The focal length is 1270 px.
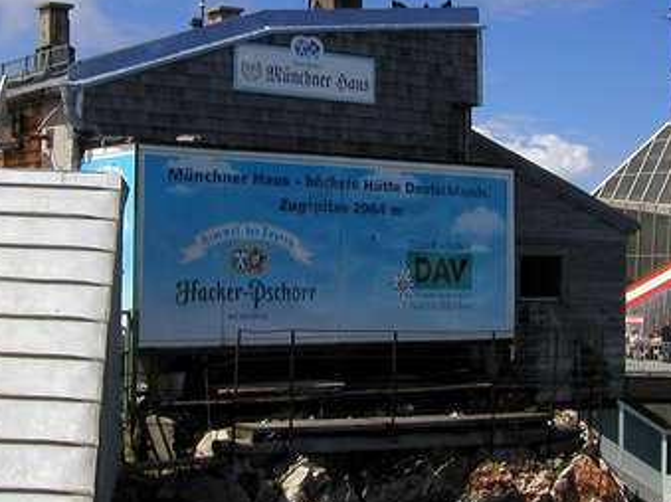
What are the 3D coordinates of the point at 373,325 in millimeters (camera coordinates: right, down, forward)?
(566, 1113, 19271)

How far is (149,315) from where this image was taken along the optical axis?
1688 cm

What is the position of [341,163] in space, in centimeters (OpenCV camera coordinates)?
(9, -132, 1891)

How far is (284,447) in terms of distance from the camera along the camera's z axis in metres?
15.9

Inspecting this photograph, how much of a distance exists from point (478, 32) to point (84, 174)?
13773mm

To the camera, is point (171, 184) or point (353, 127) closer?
point (171, 184)

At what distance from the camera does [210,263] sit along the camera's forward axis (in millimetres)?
17540

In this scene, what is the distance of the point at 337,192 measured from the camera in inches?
744

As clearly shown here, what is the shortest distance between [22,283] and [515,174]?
46.9 ft

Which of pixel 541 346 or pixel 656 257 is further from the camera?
pixel 656 257

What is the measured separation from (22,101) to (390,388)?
7.10 m

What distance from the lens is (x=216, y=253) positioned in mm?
17579

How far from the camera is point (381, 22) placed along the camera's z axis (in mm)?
21026

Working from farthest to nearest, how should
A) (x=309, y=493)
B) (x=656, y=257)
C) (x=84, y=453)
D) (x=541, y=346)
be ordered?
1. (x=656, y=257)
2. (x=541, y=346)
3. (x=309, y=493)
4. (x=84, y=453)

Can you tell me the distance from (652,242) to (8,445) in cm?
3107

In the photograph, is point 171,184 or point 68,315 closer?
point 68,315

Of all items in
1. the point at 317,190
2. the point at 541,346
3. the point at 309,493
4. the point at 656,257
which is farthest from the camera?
the point at 656,257

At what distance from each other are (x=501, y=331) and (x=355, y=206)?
143 inches

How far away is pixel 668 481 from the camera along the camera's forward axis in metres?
27.4

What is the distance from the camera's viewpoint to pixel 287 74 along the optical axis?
1994cm

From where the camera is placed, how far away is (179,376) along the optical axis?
56.5 feet

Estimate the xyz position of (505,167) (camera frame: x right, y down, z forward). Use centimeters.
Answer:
(303, -150, 2257)

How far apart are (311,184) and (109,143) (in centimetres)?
302
